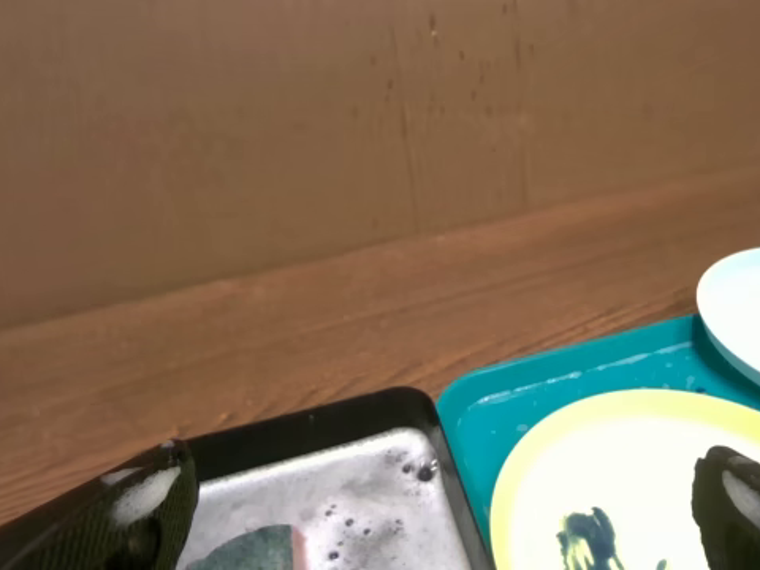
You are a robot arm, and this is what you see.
I need the approach-axis distance from the fingertips to the pale plate @ <608, 453>. Give it in centimeters. No need to be exact.
Answer:
Around 16cm
Left/right offset of the pale plate @ <608, 453> with respect to the end effector (centimeters)? No need to be exact.
Answer:
Right by 10cm
